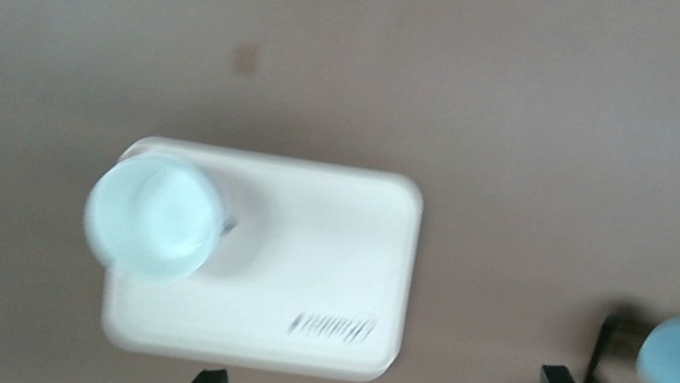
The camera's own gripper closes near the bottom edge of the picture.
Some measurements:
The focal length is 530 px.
Q1. how much further does the gripper need to advance to be level with the pale cup at x=156, y=216
Answer in a sentence.
A1. The forward distance from the fingertips along the gripper's axis to the pale cup at x=156, y=216 is 36.7 cm.

Q2. sideways offset the pale cup at x=156, y=216 vs gripper
Answer in a sentence.
A2. Compared with the fingertips, the pale cup at x=156, y=216 sits off to the side by 25.9 cm to the left.

